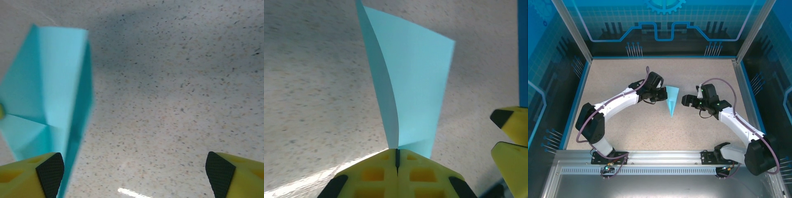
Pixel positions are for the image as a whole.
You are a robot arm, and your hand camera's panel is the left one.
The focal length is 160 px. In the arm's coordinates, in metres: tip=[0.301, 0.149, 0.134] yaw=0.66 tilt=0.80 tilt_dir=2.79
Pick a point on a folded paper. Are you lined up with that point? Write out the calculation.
Folded paper: at (45, 95)
Spot straight below the gripper: (183, 144)
Offset right in the picture: about -0.098 m
Offset up in the picture: about 0.052 m
Picture right, in the arm's axes = (cos(yaw), sin(yaw)) = (cos(0.66), sin(0.66)) = (0.790, 0.613)
Picture up, in the arm's axes = (-sin(yaw), cos(yaw)) = (-0.613, 0.790)
Move = offset right * picture right + offset up * picture up = -0.098 * (0.790, 0.613) + 0.052 * (-0.613, 0.790) = (-0.109, -0.019) m
Goal = tip + move = (0.301, 0.149) + (-0.109, -0.019) = (0.192, 0.130) m
Distance to move = sqrt((-0.109)^2 + (-0.019)^2) = 0.111 m
Lined up (within 0.02 m)? 0.111 >= 0.02, so no
